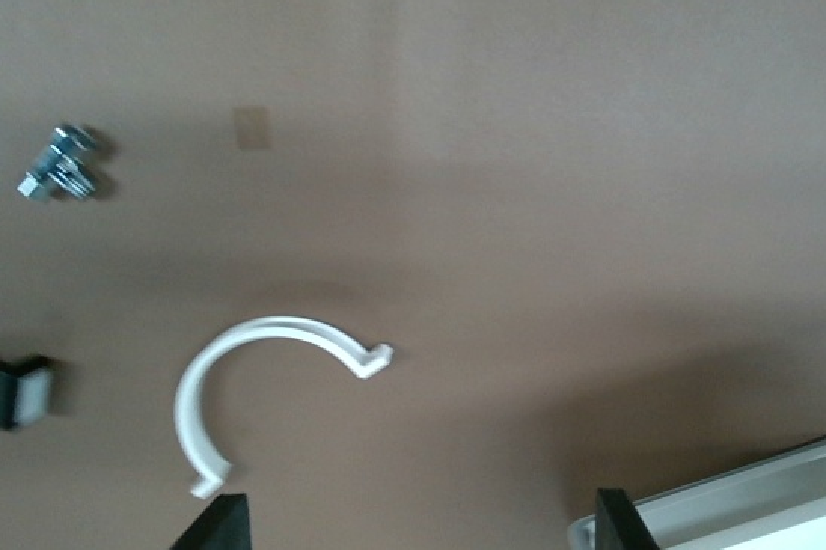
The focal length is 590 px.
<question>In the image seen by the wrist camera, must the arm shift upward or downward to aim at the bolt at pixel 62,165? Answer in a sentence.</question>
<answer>To face the bolt at pixel 62,165 head-on, the arm should shift in its camera frame up.</answer>
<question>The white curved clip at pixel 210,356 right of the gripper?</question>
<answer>no</answer>
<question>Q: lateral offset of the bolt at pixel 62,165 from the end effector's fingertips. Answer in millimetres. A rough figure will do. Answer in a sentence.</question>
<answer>Compared with the fingertips, the bolt at pixel 62,165 sits off to the side by 265 millimetres left.</answer>
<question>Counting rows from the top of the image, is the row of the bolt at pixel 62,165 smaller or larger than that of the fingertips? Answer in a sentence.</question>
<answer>The row number is smaller for the bolt at pixel 62,165.</answer>
